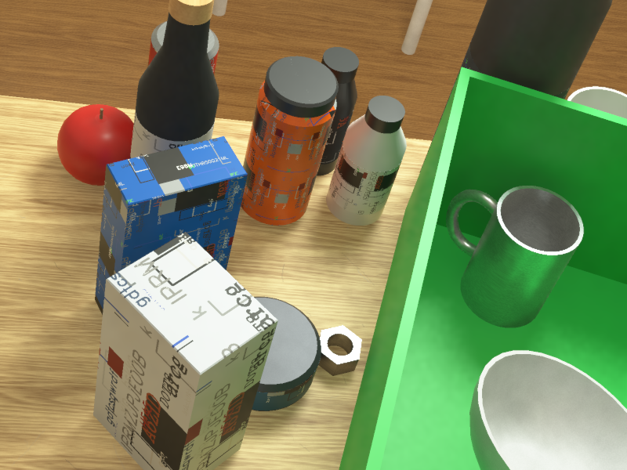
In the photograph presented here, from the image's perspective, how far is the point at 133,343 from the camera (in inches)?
28.02

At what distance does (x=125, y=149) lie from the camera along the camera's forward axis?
3.023 feet

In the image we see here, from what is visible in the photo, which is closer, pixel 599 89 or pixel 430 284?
pixel 430 284

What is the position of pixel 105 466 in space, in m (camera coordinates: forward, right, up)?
(0.796, -0.144, -0.161)

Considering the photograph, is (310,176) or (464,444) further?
(310,176)

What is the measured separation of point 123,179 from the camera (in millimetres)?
759

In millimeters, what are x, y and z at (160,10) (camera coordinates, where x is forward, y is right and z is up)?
(2195, -293, 430)

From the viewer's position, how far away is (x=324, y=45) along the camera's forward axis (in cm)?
222.5

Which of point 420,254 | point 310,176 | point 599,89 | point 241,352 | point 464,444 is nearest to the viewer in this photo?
point 241,352

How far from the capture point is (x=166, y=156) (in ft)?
2.558

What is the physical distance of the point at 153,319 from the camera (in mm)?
684

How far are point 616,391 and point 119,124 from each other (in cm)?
45.3

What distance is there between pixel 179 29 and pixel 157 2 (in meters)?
1.469

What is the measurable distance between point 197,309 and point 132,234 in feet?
0.344

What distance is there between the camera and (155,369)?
0.707m

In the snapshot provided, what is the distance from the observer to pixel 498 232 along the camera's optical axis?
2.895 ft

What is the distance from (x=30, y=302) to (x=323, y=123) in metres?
0.261
